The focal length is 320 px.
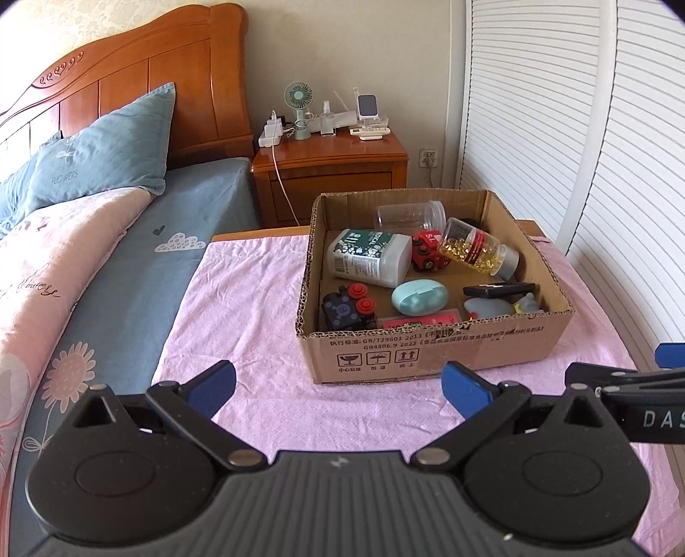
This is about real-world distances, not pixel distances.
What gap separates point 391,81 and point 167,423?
1.327 meters

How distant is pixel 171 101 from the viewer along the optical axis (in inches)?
33.78

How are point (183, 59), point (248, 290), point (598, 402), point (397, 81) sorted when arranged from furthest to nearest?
point (397, 81) > point (183, 59) > point (248, 290) > point (598, 402)

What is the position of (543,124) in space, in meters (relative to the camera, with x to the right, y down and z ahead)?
(0.543, -0.433, 0.636)

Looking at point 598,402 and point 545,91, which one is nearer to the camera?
point 598,402

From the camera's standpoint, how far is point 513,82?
705 mm

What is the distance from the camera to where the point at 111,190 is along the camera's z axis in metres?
0.753

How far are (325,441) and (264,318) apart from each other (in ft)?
0.541

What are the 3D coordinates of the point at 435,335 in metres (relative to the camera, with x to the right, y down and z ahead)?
(0.077, 0.038, 0.243)

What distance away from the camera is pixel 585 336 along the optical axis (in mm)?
297

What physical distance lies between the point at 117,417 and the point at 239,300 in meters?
0.330

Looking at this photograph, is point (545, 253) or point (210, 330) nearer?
point (210, 330)

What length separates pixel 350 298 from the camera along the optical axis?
316 mm

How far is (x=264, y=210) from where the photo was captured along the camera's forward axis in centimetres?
99.5

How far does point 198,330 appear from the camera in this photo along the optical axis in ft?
1.165

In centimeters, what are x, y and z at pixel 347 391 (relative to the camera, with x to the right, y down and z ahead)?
(0.9, 9.7, 28.7)

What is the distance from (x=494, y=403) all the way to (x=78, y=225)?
0.842 m

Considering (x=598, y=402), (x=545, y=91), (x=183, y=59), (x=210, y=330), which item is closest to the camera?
(x=598, y=402)

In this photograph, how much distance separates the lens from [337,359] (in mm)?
261

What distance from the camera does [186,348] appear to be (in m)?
0.334

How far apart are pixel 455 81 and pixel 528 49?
1.602ft

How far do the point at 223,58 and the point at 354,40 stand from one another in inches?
19.35

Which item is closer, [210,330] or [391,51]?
[210,330]
